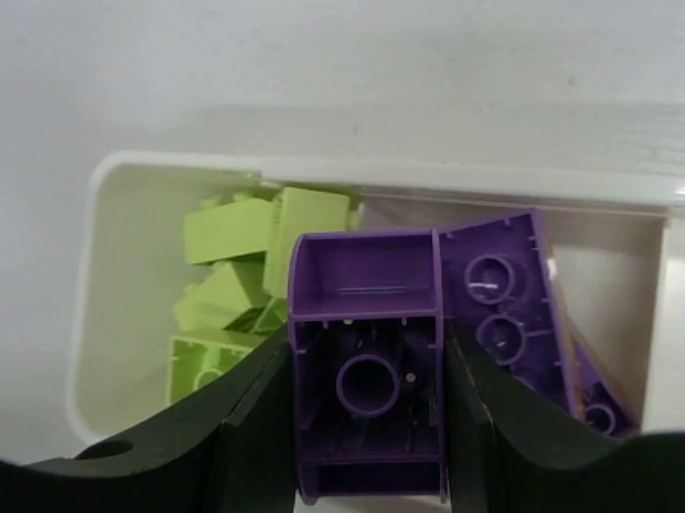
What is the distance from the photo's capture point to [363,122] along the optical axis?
231mm

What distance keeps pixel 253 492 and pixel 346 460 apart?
0.034 meters

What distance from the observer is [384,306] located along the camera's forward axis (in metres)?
0.127

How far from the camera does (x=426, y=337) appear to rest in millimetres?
129

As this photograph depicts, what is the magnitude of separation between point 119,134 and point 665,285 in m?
0.242

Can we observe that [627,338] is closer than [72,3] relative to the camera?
Yes

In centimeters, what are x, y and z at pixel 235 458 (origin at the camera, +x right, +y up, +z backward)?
(-1.4, -2.7, -8.0)

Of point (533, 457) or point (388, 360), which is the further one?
point (388, 360)

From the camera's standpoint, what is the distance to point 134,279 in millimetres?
223

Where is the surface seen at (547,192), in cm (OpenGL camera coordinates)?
(4.9, 1.5, -13.9)

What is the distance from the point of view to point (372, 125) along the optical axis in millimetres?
229

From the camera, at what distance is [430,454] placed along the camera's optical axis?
121 millimetres

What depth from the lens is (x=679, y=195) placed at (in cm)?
12.5

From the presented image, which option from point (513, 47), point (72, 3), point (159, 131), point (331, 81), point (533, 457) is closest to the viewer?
point (533, 457)

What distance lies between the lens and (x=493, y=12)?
0.209 meters

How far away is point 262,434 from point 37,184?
26.8 centimetres

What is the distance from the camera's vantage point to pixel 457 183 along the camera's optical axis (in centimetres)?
15.0

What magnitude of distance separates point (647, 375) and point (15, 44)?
339mm

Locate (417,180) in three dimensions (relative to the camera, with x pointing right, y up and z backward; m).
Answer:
(0.020, 0.020, -0.155)

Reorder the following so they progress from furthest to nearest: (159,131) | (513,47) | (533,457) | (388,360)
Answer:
1. (159,131)
2. (513,47)
3. (388,360)
4. (533,457)

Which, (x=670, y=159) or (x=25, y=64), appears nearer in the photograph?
(x=670, y=159)

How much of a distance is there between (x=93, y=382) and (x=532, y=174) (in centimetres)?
16.2

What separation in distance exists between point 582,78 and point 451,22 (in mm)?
53
